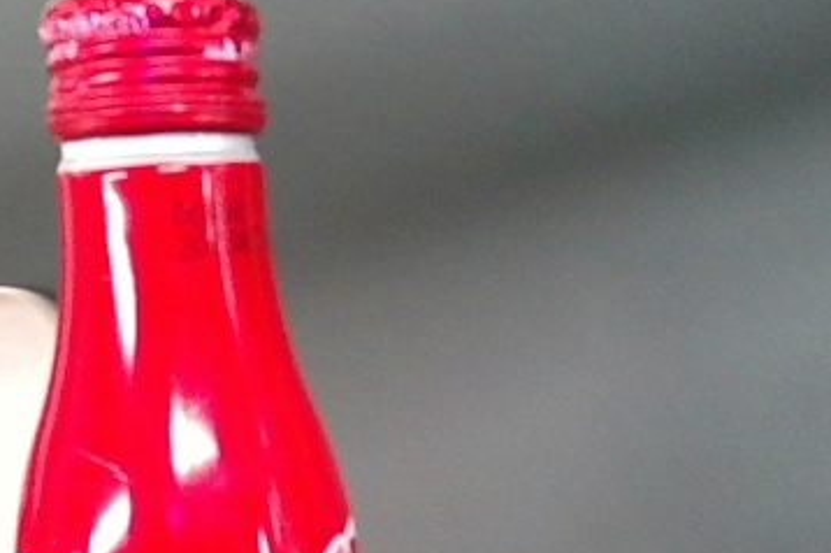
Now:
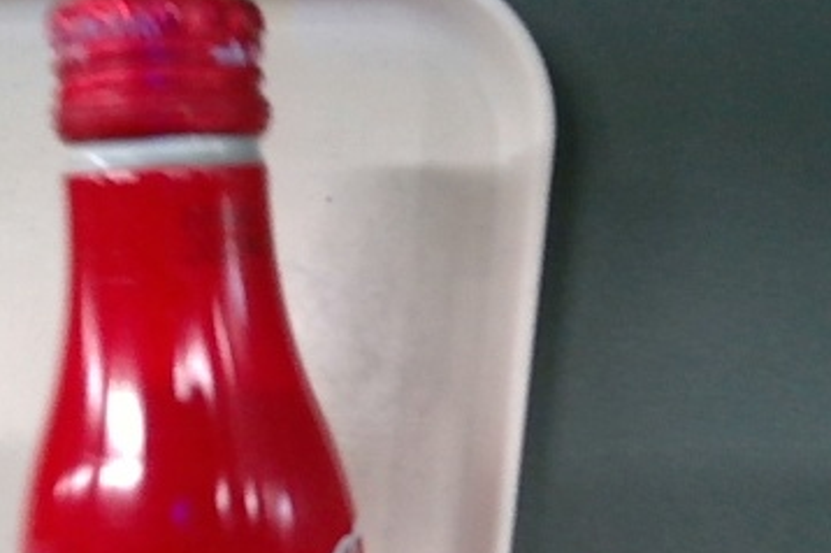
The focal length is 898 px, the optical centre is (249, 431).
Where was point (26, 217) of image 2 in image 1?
out of view
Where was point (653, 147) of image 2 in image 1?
hidden
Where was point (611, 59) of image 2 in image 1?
hidden
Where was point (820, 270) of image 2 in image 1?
hidden
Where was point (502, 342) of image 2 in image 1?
hidden
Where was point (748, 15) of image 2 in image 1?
hidden
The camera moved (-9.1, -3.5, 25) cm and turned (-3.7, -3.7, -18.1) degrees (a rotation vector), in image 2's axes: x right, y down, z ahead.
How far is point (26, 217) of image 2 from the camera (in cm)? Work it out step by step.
Same point in image 1: out of view, so can't triangulate
Depth by eye ≈ 20.5 cm
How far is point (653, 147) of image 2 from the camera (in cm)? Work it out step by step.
Same point in image 1: hidden, so can't triangulate
Depth by eye ≈ 17.9 cm
